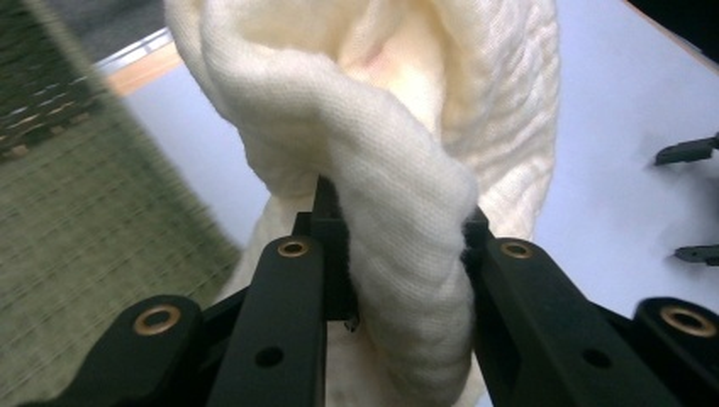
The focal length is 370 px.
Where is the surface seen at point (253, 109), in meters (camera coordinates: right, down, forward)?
(-0.022, -0.020, 0.077)

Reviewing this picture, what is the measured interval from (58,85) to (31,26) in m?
0.049

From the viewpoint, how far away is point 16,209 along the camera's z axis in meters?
0.270

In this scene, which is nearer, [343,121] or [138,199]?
[343,121]

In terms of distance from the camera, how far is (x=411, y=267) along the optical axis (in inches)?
2.77

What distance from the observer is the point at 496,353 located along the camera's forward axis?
0.071 m

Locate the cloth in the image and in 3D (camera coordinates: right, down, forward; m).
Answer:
(382, 128), at (0.004, -0.014, 0.068)

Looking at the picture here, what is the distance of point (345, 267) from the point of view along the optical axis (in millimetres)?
84

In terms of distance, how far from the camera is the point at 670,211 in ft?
1.115

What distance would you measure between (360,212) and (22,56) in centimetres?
29.9

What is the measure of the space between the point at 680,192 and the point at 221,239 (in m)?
0.419

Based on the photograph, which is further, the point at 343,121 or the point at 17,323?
the point at 17,323

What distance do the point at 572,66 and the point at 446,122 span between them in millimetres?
361

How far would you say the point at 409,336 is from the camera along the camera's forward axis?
7.6cm

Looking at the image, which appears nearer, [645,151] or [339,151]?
[339,151]

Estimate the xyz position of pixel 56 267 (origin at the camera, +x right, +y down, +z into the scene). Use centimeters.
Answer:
(-21.6, 4.5, 26.0)

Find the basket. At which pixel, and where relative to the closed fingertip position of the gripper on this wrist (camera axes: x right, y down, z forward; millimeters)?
(77, 229), offset (-219, 17, 159)

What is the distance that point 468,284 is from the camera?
0.256 ft

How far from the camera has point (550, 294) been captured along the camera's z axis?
0.212 ft
